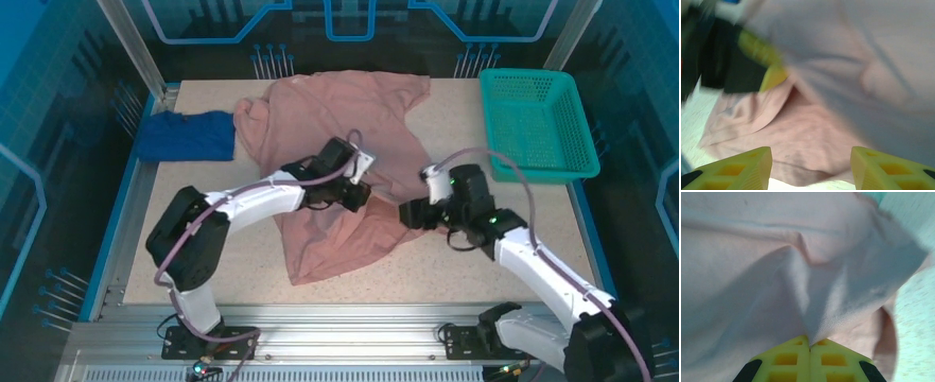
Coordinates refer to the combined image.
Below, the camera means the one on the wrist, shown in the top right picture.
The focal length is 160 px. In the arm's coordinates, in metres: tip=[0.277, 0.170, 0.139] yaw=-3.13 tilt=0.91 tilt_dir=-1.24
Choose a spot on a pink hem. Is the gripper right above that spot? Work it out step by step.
Pink hem: at (800, 183)
Spot straight below the gripper: (847, 157)
Error right in the picture ≈ -0.068 m
Error up in the picture ≈ -0.033 m
Picture right, in the arm's axes = (cos(yaw), sin(yaw)) = (cos(-3.13), sin(-3.13)) = (-1.000, -0.012)
Picture up, in the arm's axes = (-sin(yaw), cos(yaw)) = (0.012, -1.000)
Move = error right * picture right + error up * picture up = -0.068 * (-1.000, -0.012) + (-0.033) * (0.012, -1.000) = (0.068, 0.034) m
Target = tip + move = (0.277, 0.170) + (0.068, 0.034) = (0.345, 0.204) m
Distance to move = sqrt(0.068^2 + 0.034^2) = 0.076 m
Lined up (within 0.02 m)? 0.076 >= 0.02, so no
